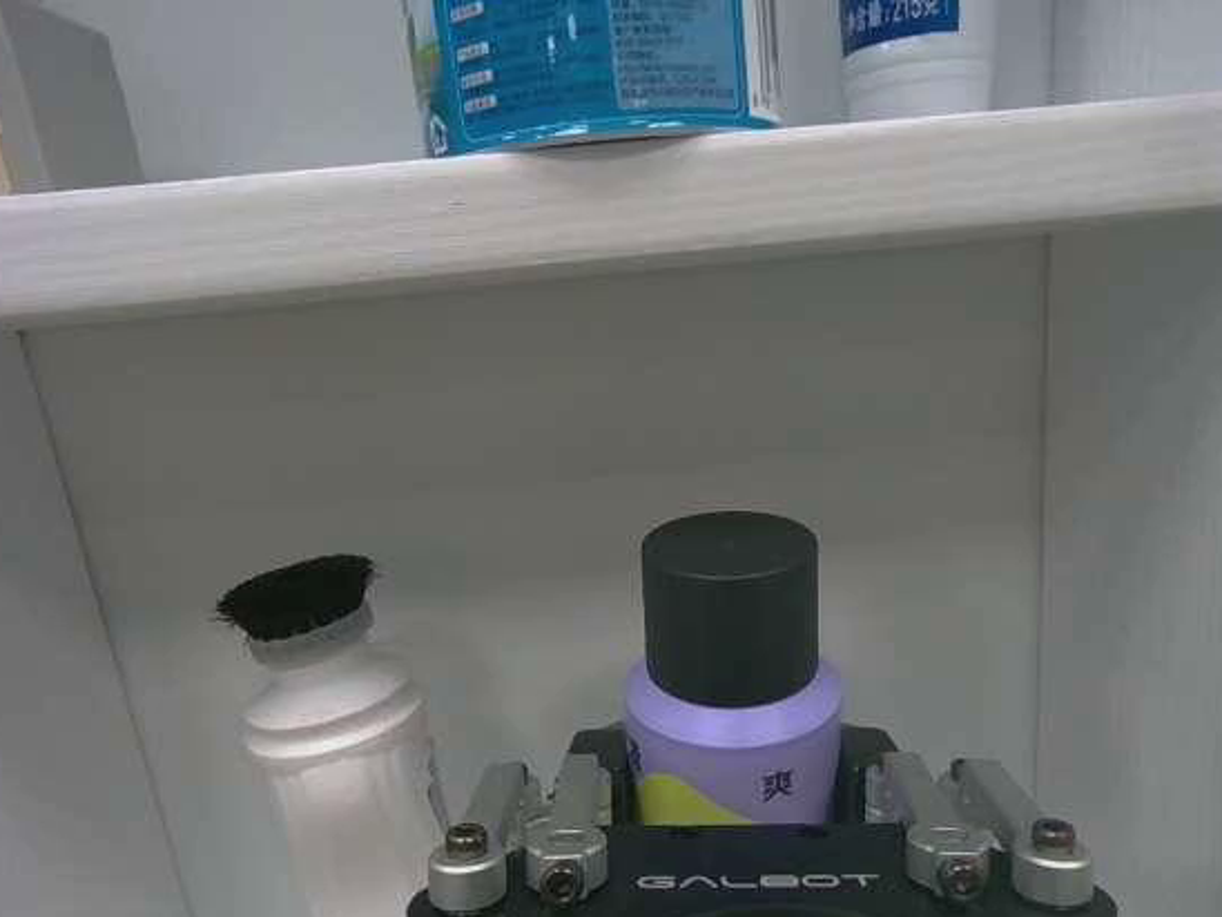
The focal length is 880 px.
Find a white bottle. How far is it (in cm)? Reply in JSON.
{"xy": [915, 54], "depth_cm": 18.5}
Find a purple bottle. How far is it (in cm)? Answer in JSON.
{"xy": [732, 697], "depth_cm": 16.0}
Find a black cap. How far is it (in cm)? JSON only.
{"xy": [291, 601], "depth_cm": 18.7}
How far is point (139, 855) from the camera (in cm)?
24.1
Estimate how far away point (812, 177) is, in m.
0.14
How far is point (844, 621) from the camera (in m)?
0.26
